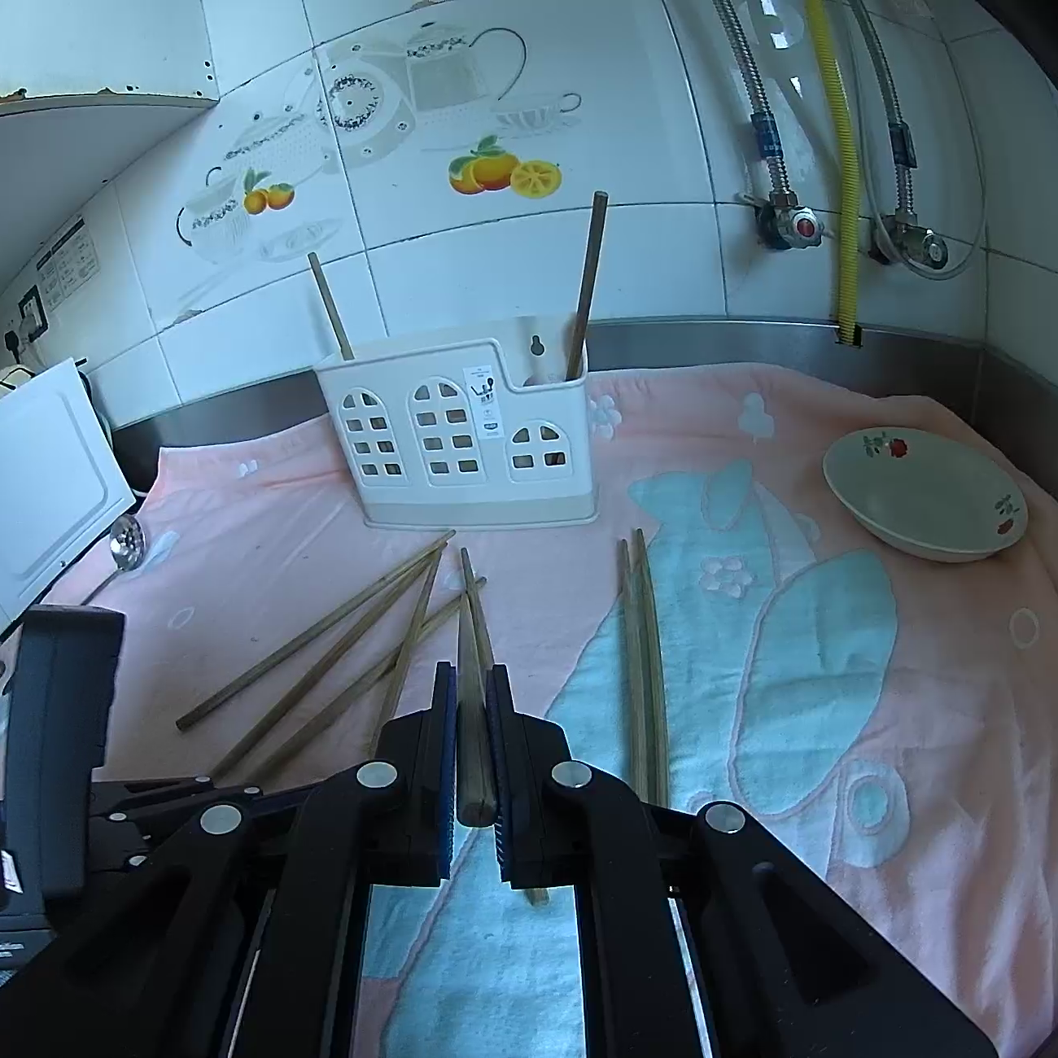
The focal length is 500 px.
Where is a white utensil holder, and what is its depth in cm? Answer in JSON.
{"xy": [445, 435], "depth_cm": 34.0}
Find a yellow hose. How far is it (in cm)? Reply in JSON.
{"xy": [847, 269], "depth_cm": 29.1}
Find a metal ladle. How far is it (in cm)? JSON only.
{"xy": [128, 545], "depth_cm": 46.5}
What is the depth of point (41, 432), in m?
0.451
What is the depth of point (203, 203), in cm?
40.5
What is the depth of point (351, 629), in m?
0.312
